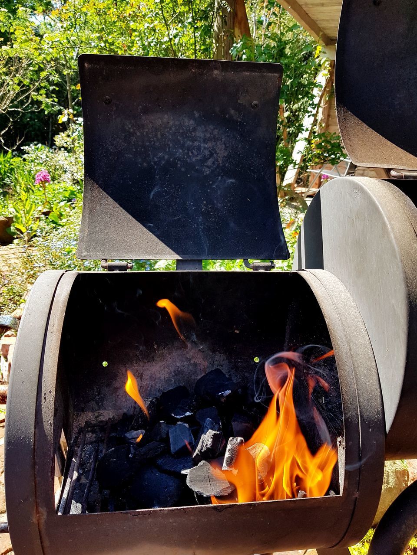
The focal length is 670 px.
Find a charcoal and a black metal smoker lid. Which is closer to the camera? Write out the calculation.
Charcoal: pixel (154, 489), depth ≈ 88.3 cm
Black metal smoker lid: pixel (179, 159), depth ≈ 109.7 cm
Depths: 88.3 < 109.7
Closer to the camera: charcoal
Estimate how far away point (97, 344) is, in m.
1.041
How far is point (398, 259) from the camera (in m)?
0.774
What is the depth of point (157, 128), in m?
1.085
